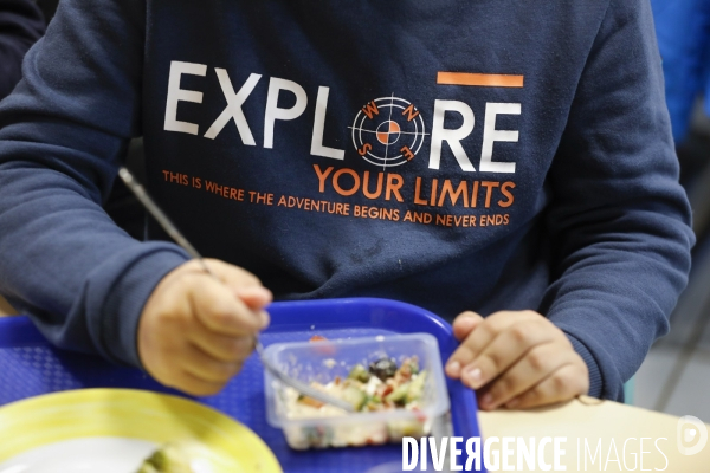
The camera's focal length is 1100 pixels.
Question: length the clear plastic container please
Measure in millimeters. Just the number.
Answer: 110

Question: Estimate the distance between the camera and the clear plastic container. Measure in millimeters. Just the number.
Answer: 710

